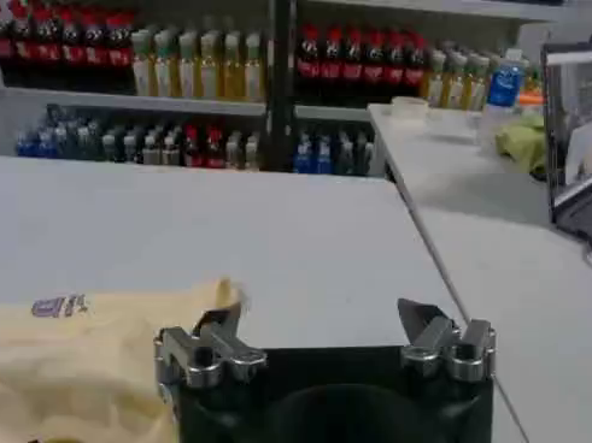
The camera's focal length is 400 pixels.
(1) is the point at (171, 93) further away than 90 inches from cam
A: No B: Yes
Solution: A
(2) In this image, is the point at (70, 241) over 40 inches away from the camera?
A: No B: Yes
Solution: A
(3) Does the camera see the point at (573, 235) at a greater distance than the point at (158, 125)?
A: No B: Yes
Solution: A
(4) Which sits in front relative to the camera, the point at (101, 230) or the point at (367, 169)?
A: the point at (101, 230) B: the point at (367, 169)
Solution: A
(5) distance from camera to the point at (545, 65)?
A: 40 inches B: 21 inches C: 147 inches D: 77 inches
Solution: B
